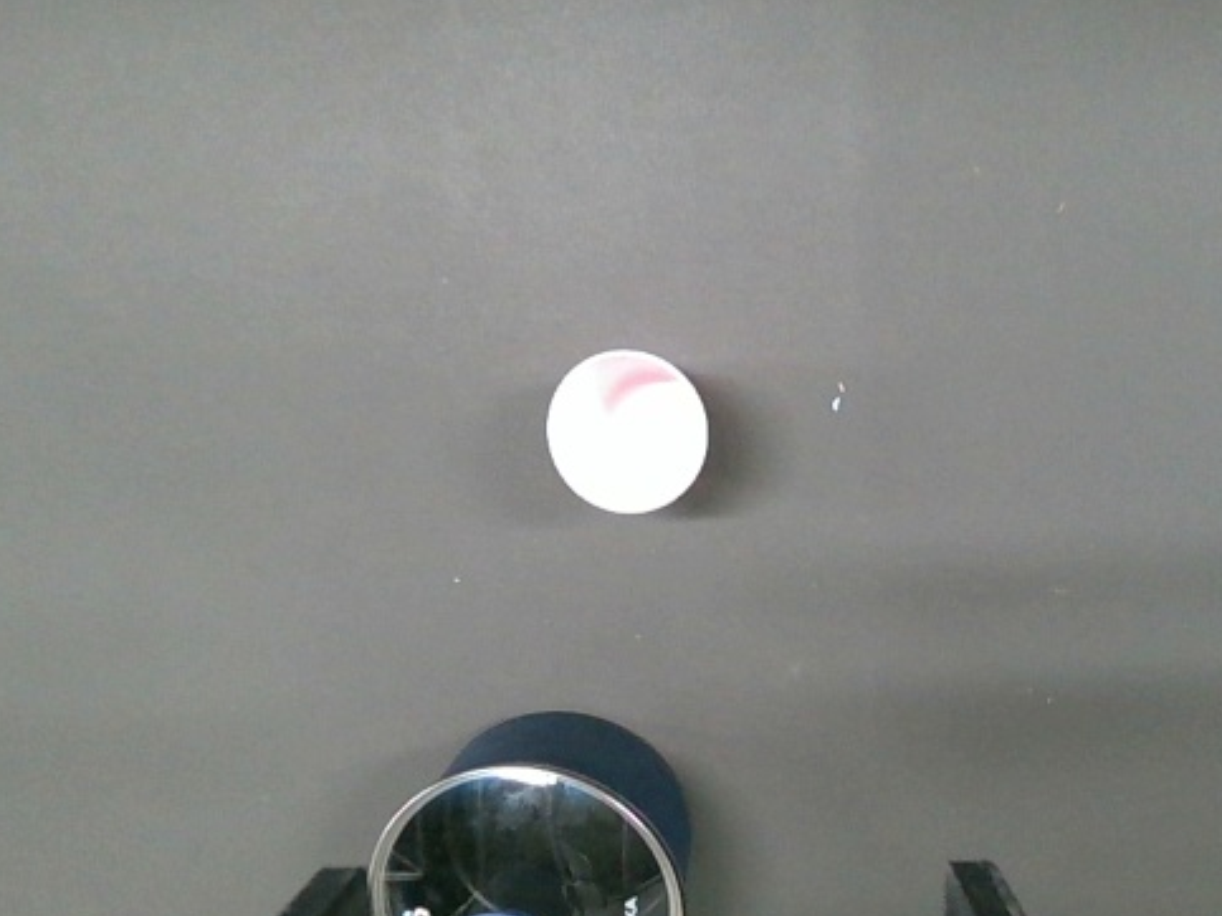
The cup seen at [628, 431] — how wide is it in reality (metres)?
Close to 0.077 m.
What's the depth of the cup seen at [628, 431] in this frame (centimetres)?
The cup seen at [628, 431] sits about 47.8 cm away.
